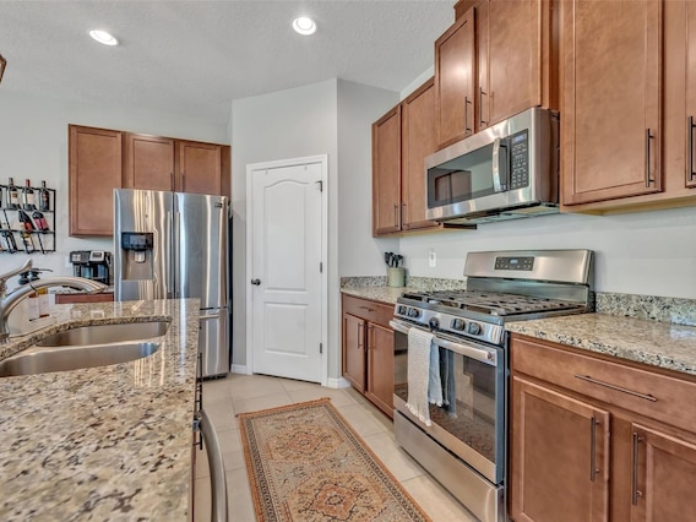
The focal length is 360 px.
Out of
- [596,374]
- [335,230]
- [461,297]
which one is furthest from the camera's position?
[335,230]

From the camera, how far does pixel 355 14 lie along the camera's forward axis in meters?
2.38

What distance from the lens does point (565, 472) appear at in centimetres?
125

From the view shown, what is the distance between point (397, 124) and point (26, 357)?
2.67 m

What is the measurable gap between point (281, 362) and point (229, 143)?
2.63 m

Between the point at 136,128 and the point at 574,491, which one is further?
the point at 136,128

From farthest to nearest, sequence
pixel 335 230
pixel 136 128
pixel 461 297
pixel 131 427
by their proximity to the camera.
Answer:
pixel 136 128 > pixel 335 230 > pixel 461 297 > pixel 131 427

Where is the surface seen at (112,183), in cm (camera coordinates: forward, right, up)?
(356, -238, 78)

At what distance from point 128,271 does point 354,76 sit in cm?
268

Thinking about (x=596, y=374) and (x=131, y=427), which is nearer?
(x=131, y=427)

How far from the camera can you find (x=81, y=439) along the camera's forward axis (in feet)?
1.75

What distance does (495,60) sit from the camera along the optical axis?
1.85m

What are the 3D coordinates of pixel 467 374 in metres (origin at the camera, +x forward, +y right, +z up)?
(1.64, 0.55, -0.52)

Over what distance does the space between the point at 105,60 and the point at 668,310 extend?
4.10 meters

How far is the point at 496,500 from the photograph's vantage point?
1.47 meters

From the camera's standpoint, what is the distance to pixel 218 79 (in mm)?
3216

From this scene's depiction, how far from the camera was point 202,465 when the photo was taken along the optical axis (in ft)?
6.55

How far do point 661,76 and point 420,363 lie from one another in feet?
4.92

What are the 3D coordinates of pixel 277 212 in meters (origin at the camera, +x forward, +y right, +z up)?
(3.39, -0.68, 0.46)

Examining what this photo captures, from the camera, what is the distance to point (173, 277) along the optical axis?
3235 millimetres

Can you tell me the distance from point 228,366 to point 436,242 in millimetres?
2264

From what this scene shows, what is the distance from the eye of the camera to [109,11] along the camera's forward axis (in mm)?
2339

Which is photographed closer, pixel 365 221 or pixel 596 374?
pixel 596 374
